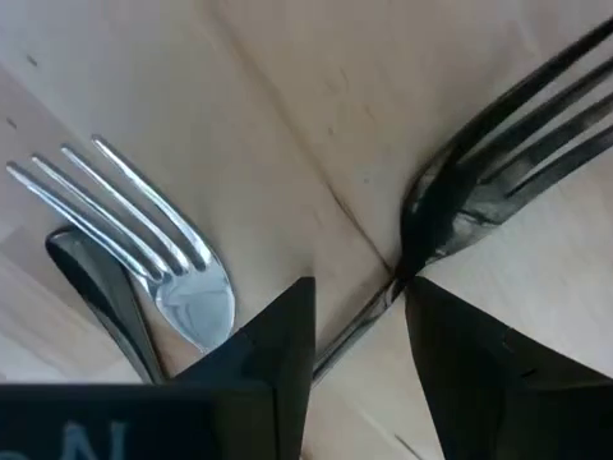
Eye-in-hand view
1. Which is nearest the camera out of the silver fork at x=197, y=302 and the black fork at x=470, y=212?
the black fork
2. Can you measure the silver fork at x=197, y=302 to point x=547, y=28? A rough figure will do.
approximately 10 cm
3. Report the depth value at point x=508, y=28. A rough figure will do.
approximately 7 cm
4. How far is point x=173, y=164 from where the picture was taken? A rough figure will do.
approximately 9 cm
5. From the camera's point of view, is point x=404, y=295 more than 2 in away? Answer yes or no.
yes
